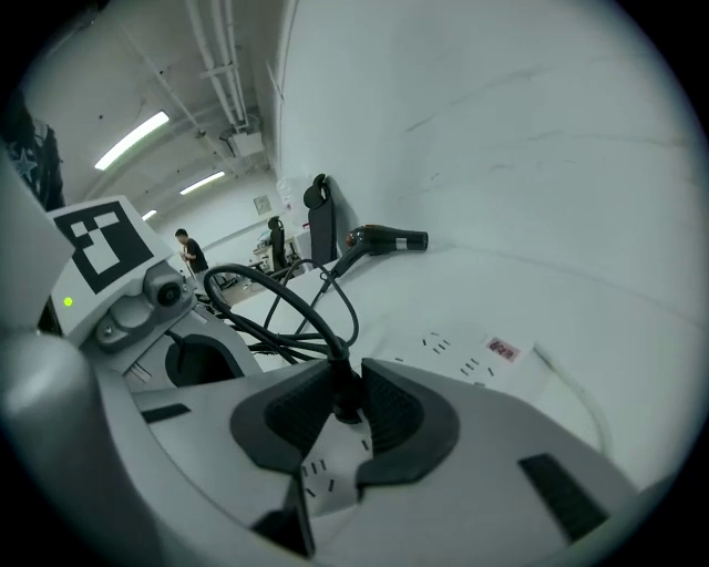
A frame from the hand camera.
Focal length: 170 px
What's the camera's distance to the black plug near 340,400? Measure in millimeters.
100 mm.
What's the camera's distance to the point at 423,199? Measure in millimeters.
401 mm.
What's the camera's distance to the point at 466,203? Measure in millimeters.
296 mm.
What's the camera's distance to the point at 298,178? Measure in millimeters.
1245 mm.
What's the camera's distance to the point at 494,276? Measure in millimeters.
221 mm.
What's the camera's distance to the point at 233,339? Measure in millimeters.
120 mm.
